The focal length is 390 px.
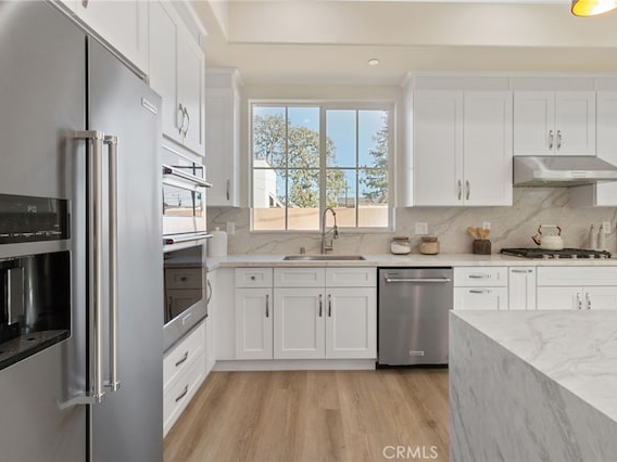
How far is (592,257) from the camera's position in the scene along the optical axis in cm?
315

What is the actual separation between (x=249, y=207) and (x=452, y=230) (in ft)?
6.29

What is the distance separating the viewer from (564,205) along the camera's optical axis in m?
3.66

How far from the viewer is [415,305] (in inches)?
119

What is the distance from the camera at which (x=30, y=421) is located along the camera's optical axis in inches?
32.7

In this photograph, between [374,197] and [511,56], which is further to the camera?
[374,197]

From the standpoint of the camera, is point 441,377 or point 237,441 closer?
point 237,441

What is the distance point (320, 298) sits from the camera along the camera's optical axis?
305 cm

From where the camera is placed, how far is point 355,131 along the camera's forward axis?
3.76 m

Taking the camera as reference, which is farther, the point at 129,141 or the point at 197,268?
the point at 197,268

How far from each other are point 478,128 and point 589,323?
102 inches

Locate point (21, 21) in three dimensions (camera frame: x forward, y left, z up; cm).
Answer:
(80, 58, 42)

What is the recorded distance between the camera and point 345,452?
2.00 metres

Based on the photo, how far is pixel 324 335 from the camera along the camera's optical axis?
3.06 meters

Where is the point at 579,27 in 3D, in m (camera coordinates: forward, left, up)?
(2.80, -1.95, 1.47)

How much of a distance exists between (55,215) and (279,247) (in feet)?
9.25

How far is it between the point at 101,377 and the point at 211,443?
1313mm

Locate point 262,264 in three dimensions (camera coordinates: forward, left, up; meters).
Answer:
(3.01, 0.35, -0.25)

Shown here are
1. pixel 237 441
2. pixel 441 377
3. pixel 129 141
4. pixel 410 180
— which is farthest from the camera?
pixel 410 180

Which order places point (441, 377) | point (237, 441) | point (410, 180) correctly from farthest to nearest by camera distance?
point (410, 180) → point (441, 377) → point (237, 441)

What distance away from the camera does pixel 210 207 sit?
3667 millimetres

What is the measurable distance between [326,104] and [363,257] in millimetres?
1498

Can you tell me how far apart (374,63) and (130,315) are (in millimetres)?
2714
